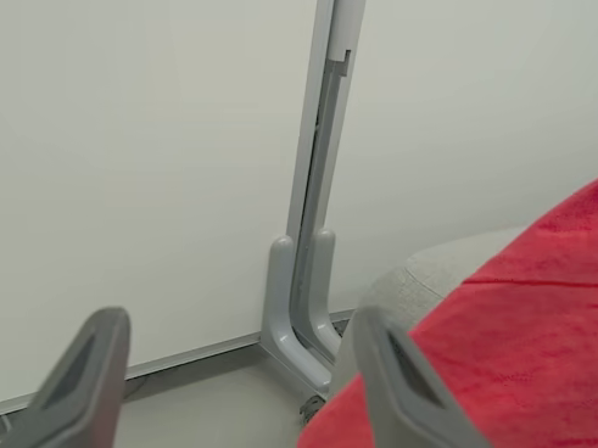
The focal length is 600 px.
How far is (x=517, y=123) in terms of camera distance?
1.07m

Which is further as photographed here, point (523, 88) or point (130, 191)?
point (523, 88)

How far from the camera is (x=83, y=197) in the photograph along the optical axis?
0.67 meters

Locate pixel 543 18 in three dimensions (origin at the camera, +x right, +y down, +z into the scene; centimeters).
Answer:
(38.8, -32.4, 99.4)

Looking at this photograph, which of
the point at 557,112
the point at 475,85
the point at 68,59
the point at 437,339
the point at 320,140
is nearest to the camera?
the point at 437,339

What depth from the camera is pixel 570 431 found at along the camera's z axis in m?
0.17

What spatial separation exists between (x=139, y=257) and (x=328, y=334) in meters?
0.35

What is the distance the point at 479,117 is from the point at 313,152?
32.4 cm

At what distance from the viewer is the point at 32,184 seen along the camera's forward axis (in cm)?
62.7

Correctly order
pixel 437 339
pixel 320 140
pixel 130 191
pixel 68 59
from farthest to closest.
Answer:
1. pixel 320 140
2. pixel 130 191
3. pixel 68 59
4. pixel 437 339

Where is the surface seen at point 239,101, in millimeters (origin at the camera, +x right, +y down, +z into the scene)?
(-73, -150, 745)

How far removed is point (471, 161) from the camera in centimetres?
104.2

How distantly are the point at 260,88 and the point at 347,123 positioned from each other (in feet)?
0.53

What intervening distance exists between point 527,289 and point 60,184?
0.58 metres

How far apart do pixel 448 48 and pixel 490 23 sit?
3.31 inches

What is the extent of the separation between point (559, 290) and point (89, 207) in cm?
59.6

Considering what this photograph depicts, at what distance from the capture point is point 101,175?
67.2 cm

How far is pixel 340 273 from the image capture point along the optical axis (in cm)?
98.0

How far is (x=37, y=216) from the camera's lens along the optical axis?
0.64 m

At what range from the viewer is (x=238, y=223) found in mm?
812

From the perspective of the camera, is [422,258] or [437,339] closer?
[437,339]

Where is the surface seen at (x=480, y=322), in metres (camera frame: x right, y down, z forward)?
(0.056, 0.031, 0.185)

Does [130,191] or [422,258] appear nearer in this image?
[422,258]
